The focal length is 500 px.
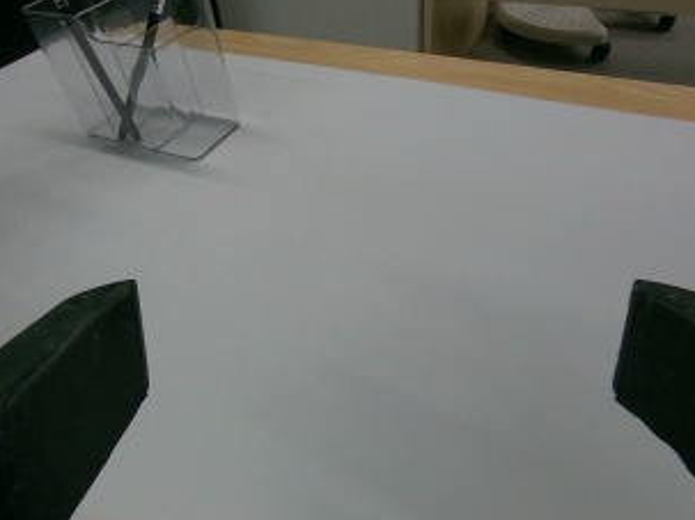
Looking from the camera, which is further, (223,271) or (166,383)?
(223,271)

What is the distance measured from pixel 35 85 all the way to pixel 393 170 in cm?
40.0

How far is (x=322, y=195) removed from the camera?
0.326 m

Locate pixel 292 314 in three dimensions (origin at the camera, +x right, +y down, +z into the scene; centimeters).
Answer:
(-2.9, 2.9, 25.8)

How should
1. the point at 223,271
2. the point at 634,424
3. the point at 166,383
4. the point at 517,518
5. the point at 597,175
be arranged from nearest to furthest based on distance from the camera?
the point at 517,518
the point at 634,424
the point at 166,383
the point at 223,271
the point at 597,175

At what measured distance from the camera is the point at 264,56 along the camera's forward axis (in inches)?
21.10

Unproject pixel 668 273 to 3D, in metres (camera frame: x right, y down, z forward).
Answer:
(0.163, 0.007, 0.256)

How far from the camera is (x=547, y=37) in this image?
1668 mm

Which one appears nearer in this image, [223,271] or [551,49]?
[223,271]

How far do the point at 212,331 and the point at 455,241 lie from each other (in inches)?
5.61

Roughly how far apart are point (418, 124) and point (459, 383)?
0.220 m

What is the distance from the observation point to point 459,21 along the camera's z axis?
64.23 inches

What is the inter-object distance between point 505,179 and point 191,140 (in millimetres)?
221

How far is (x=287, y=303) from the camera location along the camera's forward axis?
0.865 ft

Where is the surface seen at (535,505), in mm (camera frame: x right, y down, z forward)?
(69, 91, 184)

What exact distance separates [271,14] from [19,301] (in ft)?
4.942

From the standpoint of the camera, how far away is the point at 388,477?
0.642ft

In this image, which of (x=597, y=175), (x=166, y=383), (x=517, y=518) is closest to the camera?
(x=517, y=518)

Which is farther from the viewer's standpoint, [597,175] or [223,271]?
[597,175]

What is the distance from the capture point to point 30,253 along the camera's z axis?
311 mm

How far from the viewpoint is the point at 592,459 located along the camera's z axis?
194mm

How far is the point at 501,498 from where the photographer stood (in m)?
0.187

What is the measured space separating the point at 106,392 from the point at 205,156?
12.57 inches
